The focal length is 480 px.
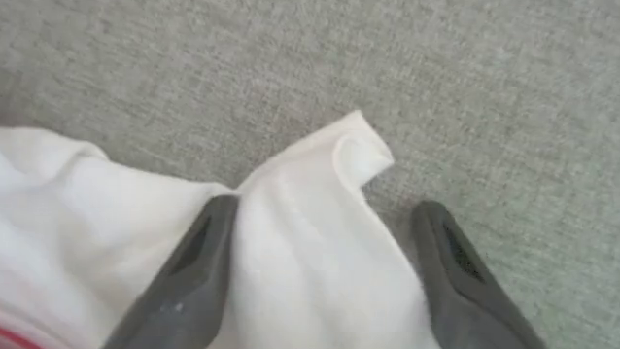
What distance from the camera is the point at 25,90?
4.41 inches

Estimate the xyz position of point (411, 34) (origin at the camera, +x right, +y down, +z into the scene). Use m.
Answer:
(0.023, -0.031, 0.106)

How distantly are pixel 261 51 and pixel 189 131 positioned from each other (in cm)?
2.5

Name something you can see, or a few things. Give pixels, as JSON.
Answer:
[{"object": "garment", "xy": [7, 208]}]

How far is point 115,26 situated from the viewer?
111 millimetres

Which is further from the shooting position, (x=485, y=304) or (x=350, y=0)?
(x=350, y=0)

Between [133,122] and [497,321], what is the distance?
8.6 cm

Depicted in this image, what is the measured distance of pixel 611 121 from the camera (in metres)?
0.10

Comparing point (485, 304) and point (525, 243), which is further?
point (525, 243)

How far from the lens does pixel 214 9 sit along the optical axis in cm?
10.9

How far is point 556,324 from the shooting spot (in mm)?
101

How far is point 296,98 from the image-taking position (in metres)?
0.11

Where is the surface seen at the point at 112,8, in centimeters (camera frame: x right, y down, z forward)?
(-4.6, -3.9, 11.1)

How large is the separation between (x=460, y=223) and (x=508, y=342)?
1.31 inches

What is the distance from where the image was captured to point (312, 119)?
107 millimetres

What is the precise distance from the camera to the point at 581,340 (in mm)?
100

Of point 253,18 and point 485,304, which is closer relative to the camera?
point 485,304

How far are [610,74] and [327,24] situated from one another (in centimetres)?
6.2
